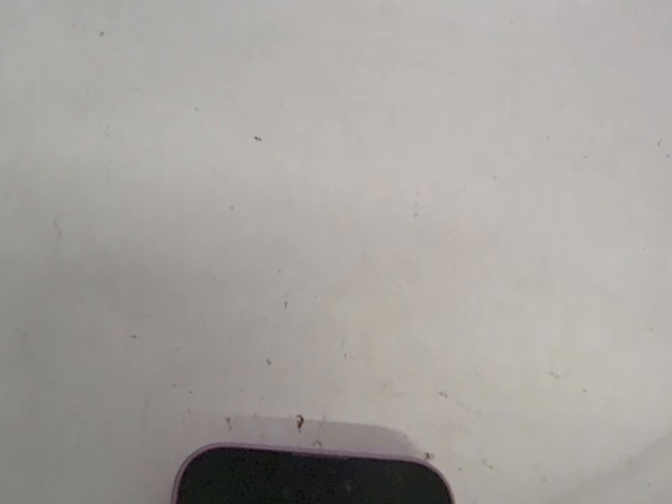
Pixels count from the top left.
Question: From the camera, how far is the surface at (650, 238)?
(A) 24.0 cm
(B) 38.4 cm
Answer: A

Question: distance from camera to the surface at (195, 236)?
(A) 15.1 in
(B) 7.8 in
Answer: B

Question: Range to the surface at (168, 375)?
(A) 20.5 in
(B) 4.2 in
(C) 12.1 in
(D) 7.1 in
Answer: D

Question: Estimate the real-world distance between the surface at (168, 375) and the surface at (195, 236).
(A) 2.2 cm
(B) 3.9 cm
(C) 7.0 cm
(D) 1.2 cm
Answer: B

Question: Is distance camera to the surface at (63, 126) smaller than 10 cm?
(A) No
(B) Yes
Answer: A

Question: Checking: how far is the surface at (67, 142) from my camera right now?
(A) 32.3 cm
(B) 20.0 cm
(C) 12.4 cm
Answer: B

